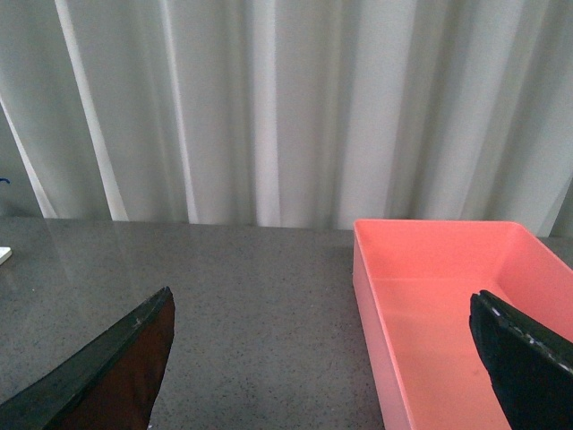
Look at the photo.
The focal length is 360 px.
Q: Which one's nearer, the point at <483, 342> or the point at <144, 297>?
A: Of the point at <483, 342> and the point at <144, 297>, the lower depth value goes to the point at <483, 342>.
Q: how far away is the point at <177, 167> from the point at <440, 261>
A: The distance separating the point at <440, 261> and the point at <177, 167> is roughly 49.0 cm.
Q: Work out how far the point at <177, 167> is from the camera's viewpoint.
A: The picture puts the point at <177, 167> at a depth of 67.9 cm.
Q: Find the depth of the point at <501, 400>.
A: The point at <501, 400> sits 8.7 cm from the camera.
